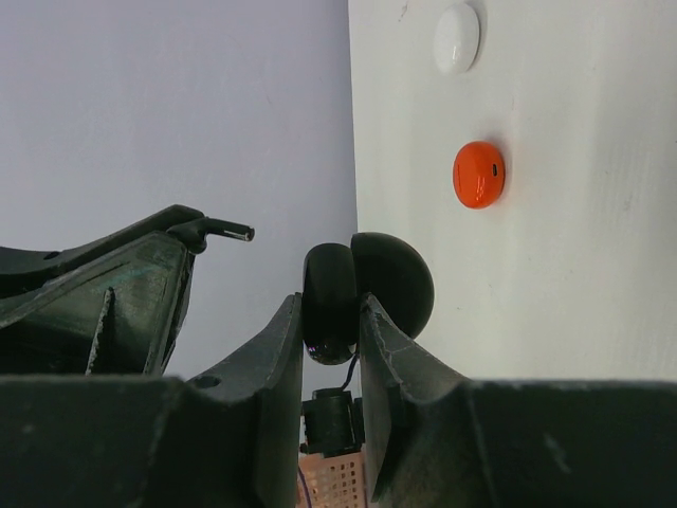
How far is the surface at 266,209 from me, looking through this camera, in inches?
roughly 30.7 in
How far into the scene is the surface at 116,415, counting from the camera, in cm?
roughly 3.3 cm
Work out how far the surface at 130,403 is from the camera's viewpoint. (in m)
roughly 0.033 m
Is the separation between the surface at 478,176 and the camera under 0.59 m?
yes
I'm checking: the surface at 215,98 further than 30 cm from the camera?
yes
